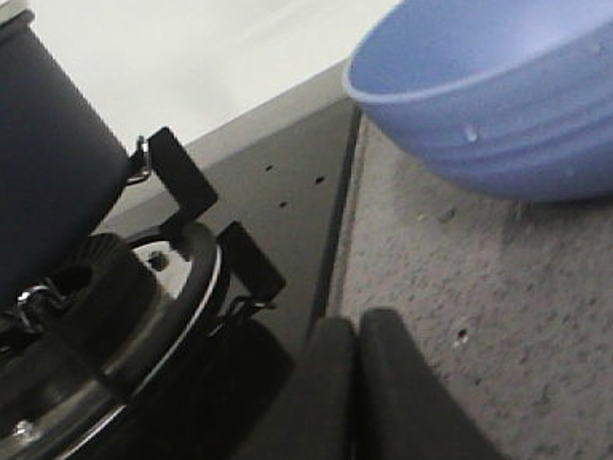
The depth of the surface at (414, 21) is 31.0 centimeters.
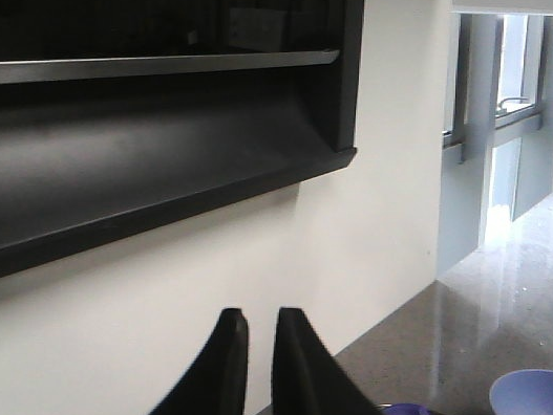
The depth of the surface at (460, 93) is 172.3 centimeters.
